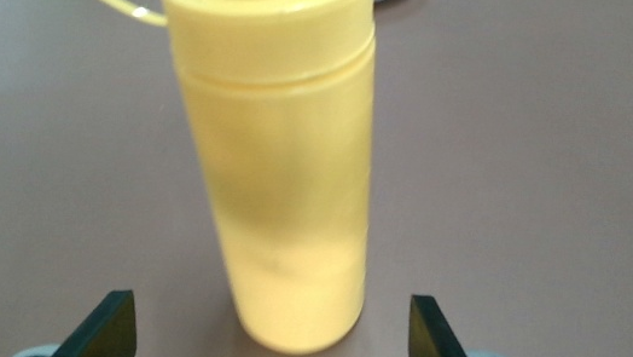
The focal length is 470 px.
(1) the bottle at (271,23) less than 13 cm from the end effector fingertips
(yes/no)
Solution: Yes
